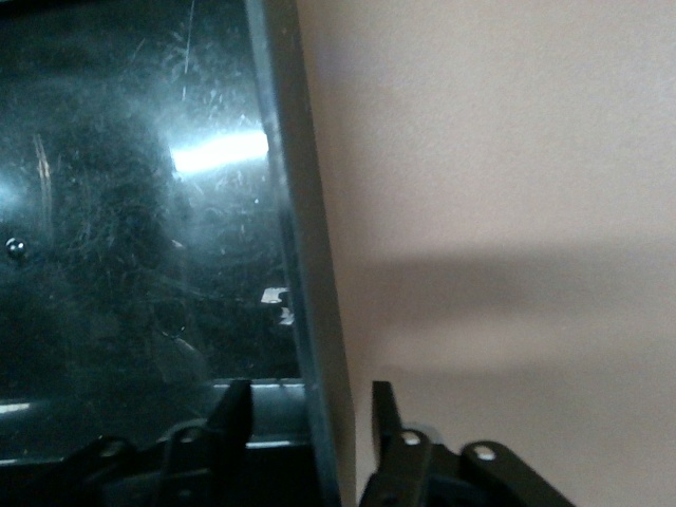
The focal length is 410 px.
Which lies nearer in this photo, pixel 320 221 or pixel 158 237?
pixel 320 221

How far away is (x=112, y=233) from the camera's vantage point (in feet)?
0.631

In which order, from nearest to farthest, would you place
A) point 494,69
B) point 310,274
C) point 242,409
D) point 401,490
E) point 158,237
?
point 401,490 < point 310,274 < point 242,409 < point 494,69 < point 158,237

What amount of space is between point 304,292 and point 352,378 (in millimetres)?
96

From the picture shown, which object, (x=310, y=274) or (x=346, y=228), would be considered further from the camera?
(x=346, y=228)

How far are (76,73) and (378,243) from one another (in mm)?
156

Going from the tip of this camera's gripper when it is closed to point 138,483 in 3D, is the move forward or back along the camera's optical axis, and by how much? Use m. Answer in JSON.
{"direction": "back", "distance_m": 0.059}

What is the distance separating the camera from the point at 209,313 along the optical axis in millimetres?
194

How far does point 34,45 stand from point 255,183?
0.383ft

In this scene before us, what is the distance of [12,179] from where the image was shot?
0.631 feet

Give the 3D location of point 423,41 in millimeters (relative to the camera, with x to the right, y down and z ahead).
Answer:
(35, -90, 171)

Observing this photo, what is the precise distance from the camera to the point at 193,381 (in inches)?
7.81

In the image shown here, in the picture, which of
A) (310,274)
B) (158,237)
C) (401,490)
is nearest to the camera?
(401,490)

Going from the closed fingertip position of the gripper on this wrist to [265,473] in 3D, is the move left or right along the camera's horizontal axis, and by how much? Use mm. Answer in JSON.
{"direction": "left", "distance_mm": 22}

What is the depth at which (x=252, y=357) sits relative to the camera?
194mm

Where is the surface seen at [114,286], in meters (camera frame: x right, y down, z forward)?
(-0.109, 0.015, 0.196)

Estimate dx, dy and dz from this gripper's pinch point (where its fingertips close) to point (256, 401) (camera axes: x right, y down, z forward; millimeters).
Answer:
(-29, 10, 30)

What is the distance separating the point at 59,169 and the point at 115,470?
149mm

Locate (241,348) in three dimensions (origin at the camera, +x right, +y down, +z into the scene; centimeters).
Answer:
(-4.7, 4.4, 19.4)

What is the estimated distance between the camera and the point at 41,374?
0.675 feet

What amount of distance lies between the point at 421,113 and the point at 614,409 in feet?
0.507

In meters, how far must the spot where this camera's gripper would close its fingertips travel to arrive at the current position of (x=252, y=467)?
0.046

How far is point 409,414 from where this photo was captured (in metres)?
0.191

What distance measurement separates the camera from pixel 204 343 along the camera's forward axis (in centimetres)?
19.6

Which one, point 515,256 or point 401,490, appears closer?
point 401,490

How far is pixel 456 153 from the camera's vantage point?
6.87 inches

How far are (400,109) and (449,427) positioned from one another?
145mm
